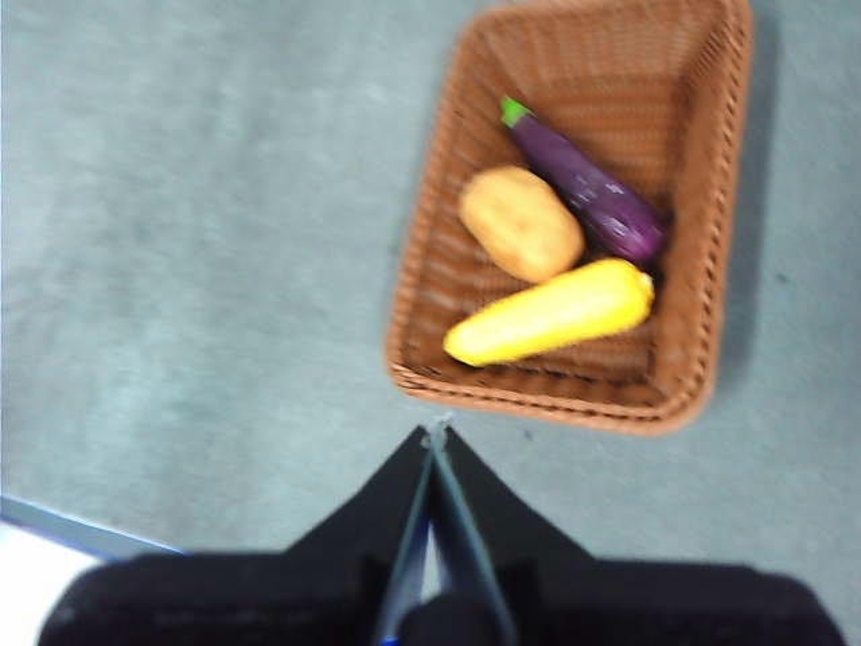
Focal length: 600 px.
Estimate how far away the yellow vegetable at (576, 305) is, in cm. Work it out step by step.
Actual span ≈ 13.7 cm
Opposite edges: (442, 342), (653, 285)
Span in the image = sqrt((653 - 442)^2 + (342 - 285)^2) = 219 px
Distance from the camera = focal length * actual span / span in the image = 600 * 13.7 / 219 = 37.5 cm
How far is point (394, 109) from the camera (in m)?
0.520
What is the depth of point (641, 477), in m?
0.374
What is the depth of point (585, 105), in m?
0.454
